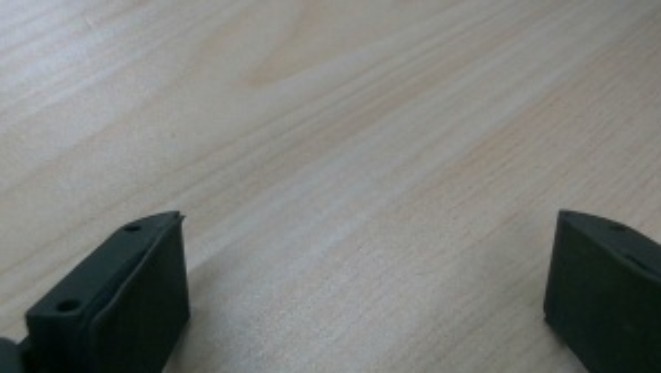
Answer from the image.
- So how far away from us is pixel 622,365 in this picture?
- 2.7 in.
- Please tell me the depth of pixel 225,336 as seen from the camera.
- 3.9 in.
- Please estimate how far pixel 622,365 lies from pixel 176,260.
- 2.8 in.
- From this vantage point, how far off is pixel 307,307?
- 4.0 in.
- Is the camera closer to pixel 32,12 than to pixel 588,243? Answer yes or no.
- No.
